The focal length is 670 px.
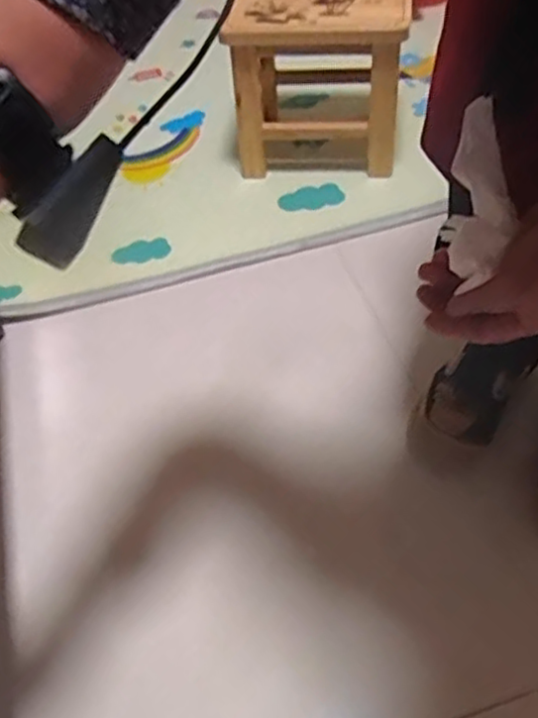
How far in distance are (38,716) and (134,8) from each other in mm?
572

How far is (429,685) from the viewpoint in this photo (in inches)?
23.35

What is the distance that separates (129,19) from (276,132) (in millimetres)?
766

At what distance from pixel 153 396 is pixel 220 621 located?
0.935ft

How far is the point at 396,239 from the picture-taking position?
970mm

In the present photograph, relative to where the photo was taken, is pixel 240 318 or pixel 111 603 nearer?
pixel 111 603

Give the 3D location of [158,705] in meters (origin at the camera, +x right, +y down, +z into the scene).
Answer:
(-0.101, 0.316, 0.602)

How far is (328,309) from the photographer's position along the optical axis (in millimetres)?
899

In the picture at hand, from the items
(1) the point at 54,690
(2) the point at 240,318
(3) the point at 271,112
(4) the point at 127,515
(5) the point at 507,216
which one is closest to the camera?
(5) the point at 507,216

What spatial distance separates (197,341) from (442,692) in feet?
1.622

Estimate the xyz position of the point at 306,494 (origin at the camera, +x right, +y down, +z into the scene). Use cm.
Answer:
(4.1, 14.9, 72.8)

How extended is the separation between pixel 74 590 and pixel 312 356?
389 mm

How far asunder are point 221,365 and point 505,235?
47.9 cm

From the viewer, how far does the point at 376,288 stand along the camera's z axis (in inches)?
36.12

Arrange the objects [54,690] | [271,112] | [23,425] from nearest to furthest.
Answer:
[54,690] → [23,425] → [271,112]

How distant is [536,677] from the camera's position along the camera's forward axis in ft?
1.923

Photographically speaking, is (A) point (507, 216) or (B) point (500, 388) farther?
(B) point (500, 388)

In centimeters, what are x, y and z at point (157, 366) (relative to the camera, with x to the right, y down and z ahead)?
(-14.0, 1.0, 84.4)

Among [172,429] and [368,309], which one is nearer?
[172,429]

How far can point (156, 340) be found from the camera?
87.4 centimetres

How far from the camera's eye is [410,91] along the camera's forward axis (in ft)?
4.061

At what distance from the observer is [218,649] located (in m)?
0.631

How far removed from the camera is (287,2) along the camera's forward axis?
946mm
